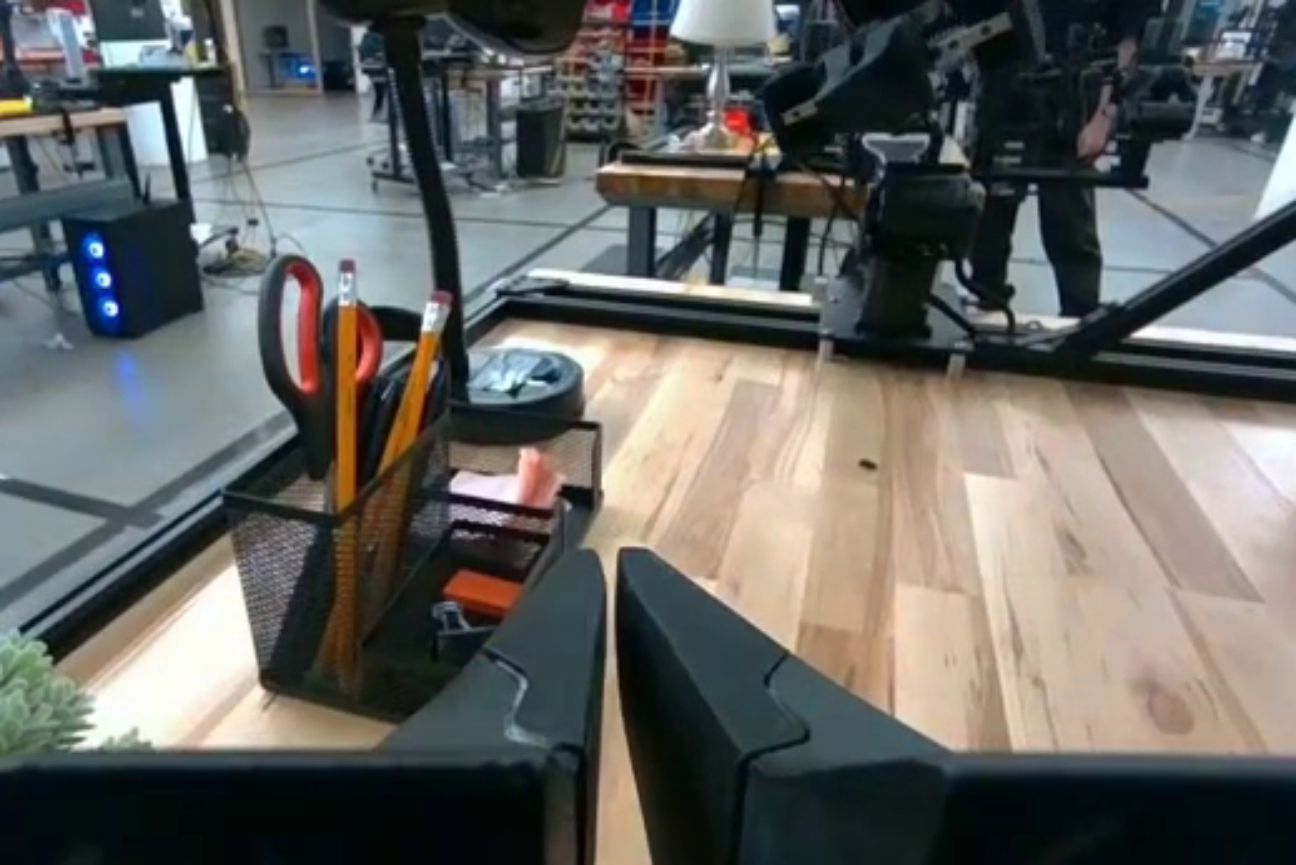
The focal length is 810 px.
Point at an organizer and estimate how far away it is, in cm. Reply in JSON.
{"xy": [347, 570], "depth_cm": 32.4}
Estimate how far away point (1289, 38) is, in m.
3.98
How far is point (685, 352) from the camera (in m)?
0.73
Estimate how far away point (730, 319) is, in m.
0.77
